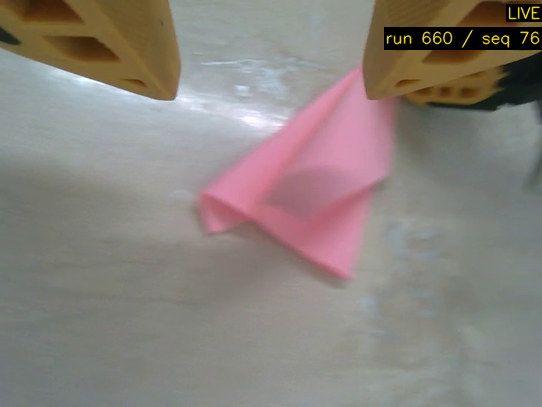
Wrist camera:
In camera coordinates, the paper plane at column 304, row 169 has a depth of 6.3 inches.
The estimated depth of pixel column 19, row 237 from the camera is 4.1 inches.
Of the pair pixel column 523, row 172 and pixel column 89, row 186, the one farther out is pixel column 523, row 172.
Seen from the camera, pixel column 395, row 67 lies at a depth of 2.9 inches.
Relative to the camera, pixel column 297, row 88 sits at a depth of 6.9 inches.
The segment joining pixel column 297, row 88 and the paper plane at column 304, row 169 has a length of 1.8 inches.
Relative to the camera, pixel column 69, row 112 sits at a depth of 4.7 inches.
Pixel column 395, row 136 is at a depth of 8.0 inches.
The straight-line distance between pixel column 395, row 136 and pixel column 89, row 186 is 6.6 inches.
